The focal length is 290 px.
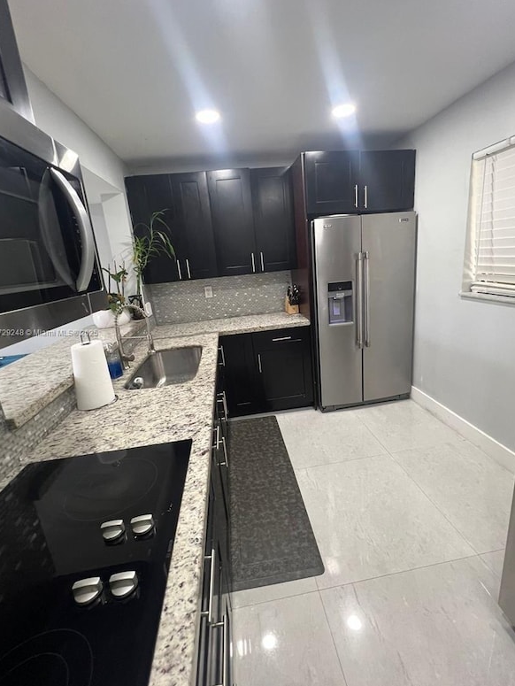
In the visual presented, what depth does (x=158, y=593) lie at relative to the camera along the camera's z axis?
552 mm

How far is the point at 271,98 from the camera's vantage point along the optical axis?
5.75 feet

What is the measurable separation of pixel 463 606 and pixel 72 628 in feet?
5.15

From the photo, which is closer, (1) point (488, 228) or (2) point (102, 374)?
(2) point (102, 374)

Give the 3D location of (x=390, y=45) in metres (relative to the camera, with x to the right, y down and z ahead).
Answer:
(0.64, -1.44, 1.35)

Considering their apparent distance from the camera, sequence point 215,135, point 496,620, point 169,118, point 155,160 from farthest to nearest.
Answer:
point 155,160, point 215,135, point 169,118, point 496,620

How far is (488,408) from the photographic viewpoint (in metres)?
2.09

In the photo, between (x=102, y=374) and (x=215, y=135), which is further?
(x=215, y=135)

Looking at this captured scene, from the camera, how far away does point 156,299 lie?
3122 mm

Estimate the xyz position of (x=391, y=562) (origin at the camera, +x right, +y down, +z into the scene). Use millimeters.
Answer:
(669, 1084, 1482)

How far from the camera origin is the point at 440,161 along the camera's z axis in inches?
86.6

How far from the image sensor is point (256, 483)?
6.74 feet

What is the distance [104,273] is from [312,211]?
1.79m

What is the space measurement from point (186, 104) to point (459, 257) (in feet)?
7.10

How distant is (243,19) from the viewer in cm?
115

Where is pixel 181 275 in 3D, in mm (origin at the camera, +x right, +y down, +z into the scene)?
(-722, -656, 2826)

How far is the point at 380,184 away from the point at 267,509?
2661 mm

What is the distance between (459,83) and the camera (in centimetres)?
173

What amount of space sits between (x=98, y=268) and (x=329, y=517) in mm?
1763

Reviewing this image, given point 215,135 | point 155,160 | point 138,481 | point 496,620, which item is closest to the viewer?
point 138,481

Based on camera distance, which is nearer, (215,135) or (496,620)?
(496,620)

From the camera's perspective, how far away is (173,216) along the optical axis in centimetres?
269

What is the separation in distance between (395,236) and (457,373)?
1.26 metres
